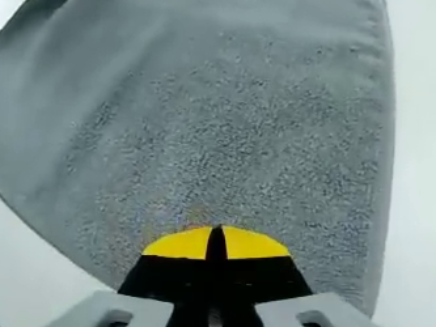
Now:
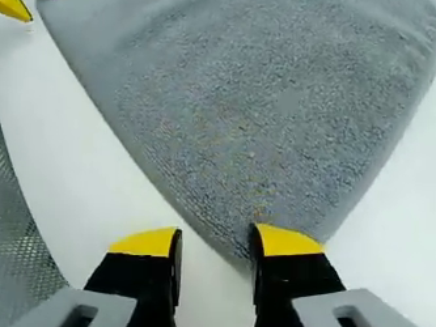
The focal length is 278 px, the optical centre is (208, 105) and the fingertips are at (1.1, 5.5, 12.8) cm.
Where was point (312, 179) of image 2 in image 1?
[328, 242]
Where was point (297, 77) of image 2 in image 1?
[268, 146]
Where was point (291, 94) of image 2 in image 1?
[269, 168]
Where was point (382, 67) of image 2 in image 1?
[348, 92]
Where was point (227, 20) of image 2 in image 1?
[164, 104]
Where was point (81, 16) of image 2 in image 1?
[4, 144]
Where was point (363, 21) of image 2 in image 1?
[308, 48]
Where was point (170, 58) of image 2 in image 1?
[119, 174]
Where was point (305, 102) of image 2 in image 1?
[288, 170]
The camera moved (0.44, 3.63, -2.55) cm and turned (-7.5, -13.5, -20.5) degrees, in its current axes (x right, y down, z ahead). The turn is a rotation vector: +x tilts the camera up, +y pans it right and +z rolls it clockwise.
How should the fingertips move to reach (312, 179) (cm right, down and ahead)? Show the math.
In image 1: (328, 242)
Lens distortion: too large to triangulate
Depth ≈ 13.3 cm
Right of the camera ≈ 5.4 cm
Down from the camera ≈ 3.9 cm
Offset = (right, down, depth) − fingertips = (5.4, 3.9, 13.3) − (1.1, 5.5, 12.8) = (4.3, -1.6, 0.5) cm
Between the fingers? maybe
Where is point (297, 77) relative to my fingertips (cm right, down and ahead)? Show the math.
In image 1: (268, 146)
Lens distortion: small
Corrected for the turn = (268, 146) rotated by (7.5, 13.5, 20.5) degrees = (325, 143)
Disparity in y = 143 − 77 = 66 px
Pixels from centre = 143 − 105 = 38 px
Depth = (focal length × move down − pixels from centre × move ahead) / disparity = (278 × 3.63 − 38 × (-2.55)) / 66 = (1009.14 − (-96.9)) / 66 = 1106.04 / 66 = 16.8 cm
Right of the camera ≈ 5.6 cm
Down from the camera ≈ -1.7 cm
Offset = (right, down, depth) − fingertips = (5.6, -1.7, 16.8) − (1.1, 5.5, 12.8) = (4.5, -7.2, 4.0) cm
Between the fingers? no
